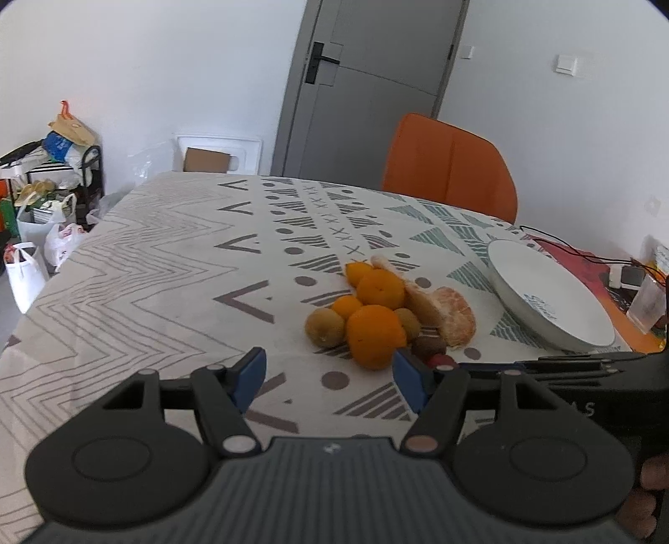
The camera depth at the surface at (462, 260) is 15in.
Behind the surface at (333, 359), at a greater camera distance, sits the surface at (338, 80), by 46in.
The camera sees the surface at (254, 61) at a depth of 48in.
Depth comparison of the surface at (357, 287) and the surface at (442, 393): the farther is the surface at (357, 287).
The surface at (297, 276) is at a depth of 10in.
Measured in 3D, the distance from the surface at (462, 260) to the surface at (357, 287) is 8in.
The estimated distance from the surface at (338, 80) to the surface at (333, 359) is 63in.
